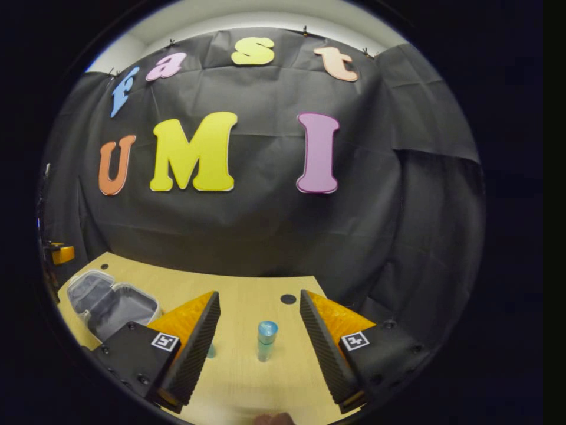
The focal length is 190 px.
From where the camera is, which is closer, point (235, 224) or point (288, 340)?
point (288, 340)

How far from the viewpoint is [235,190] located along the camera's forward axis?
0.68 metres

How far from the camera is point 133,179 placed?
2.075 feet

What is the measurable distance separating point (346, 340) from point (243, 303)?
0.59 meters

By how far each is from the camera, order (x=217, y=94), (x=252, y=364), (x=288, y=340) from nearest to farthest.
(x=252, y=364)
(x=288, y=340)
(x=217, y=94)

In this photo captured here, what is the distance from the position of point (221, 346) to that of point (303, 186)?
64.2cm

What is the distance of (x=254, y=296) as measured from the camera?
61.8 centimetres

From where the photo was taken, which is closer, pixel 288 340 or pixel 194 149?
pixel 288 340

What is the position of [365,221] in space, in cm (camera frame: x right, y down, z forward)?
(35.5, 3.6, 78.0)

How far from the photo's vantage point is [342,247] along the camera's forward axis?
30.87 inches

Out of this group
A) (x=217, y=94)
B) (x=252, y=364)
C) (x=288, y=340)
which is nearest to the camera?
(x=252, y=364)

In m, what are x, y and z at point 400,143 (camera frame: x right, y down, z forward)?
(0.560, -0.376, 0.741)

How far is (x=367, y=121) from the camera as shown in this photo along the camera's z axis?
0.71m

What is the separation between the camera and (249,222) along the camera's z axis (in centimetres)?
70.5

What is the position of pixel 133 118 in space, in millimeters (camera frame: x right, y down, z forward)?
(-659, -531, 593)

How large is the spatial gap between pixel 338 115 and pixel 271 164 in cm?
36.9

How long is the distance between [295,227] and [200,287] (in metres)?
0.45

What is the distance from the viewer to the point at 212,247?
71.6cm

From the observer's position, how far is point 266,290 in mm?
663

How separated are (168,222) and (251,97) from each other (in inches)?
25.73

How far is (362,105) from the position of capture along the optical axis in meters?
0.68

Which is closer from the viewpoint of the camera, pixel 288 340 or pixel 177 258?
pixel 288 340

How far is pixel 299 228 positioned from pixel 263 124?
1.538 ft
